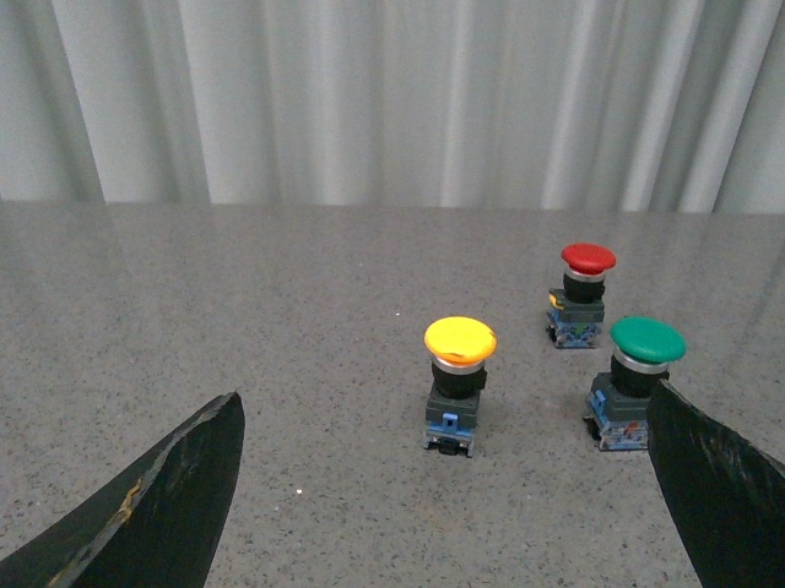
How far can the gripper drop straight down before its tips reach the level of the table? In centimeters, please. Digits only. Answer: 15.1
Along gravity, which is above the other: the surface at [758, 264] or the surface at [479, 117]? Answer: surface at [479, 117]
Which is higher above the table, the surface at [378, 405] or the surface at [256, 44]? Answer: surface at [256, 44]
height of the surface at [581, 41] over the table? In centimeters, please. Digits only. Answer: 20.9
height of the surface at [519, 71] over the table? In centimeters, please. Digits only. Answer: 17.4
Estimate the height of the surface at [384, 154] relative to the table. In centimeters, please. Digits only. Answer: 7.1
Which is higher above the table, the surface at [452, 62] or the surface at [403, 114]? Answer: surface at [452, 62]
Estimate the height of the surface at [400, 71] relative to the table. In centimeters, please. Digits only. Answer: 17.2
